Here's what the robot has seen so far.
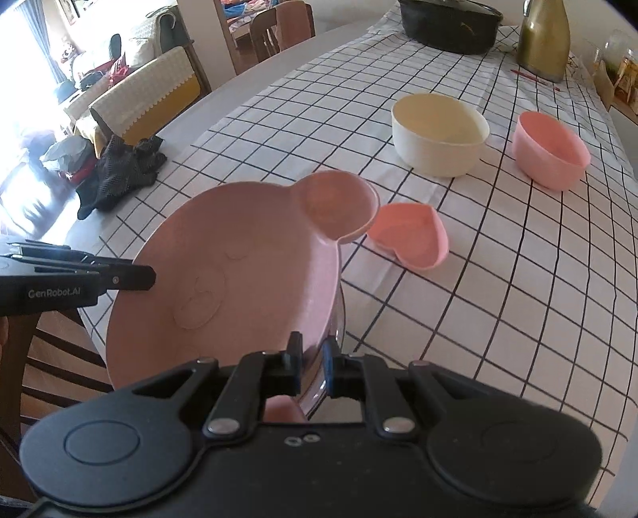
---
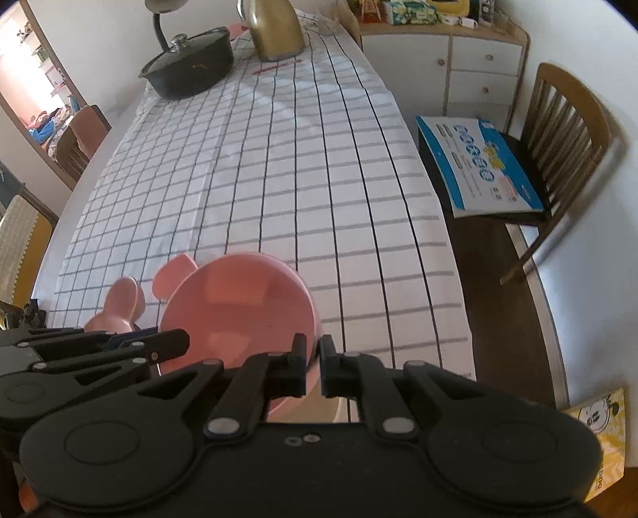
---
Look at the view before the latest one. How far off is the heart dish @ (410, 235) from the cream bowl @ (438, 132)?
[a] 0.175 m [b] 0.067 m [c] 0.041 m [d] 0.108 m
a
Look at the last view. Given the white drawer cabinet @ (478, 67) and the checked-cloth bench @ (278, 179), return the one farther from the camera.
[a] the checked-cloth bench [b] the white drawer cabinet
b
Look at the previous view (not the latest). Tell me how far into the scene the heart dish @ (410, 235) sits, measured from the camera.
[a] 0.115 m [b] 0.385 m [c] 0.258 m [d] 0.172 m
c
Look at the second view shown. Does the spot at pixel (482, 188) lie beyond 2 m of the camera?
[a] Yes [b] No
b
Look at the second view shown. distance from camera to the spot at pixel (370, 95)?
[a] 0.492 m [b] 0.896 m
a
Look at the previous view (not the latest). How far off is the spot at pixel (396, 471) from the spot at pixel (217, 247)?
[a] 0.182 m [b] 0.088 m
a
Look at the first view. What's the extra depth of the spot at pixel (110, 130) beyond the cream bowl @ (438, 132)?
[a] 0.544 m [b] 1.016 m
b
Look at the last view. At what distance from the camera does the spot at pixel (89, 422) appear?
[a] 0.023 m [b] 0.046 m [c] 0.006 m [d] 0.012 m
b
